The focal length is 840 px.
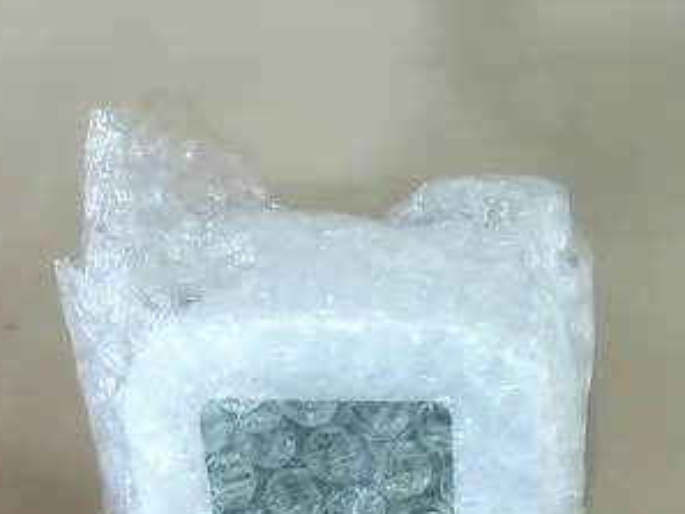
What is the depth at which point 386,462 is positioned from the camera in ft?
0.418

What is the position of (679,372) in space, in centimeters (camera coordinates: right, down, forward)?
(7.4, 2.5, 17.4)

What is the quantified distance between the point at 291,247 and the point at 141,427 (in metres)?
0.038

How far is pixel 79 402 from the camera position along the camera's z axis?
197 mm

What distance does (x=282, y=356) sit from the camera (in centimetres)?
12.6

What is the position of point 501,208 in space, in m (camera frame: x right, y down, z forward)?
(0.029, -0.009, 0.151)

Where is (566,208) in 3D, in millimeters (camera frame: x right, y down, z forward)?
(42, -10, 156)

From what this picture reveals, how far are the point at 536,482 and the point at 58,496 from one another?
5.20 inches

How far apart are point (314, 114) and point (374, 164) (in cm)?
1.7

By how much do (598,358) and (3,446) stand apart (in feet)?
0.488

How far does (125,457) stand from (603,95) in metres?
0.116

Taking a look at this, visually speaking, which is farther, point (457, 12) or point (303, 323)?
point (457, 12)

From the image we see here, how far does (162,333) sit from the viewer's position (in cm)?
13.0

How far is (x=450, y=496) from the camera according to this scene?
127 millimetres

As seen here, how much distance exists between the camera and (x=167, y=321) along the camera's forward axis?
0.130 m

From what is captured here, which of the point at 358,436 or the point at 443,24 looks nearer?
the point at 358,436

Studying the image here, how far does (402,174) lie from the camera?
17.5cm

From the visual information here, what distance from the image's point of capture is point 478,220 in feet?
0.491

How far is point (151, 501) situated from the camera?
0.439 ft

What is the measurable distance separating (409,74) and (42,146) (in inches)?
3.33

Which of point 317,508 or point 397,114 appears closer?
point 317,508
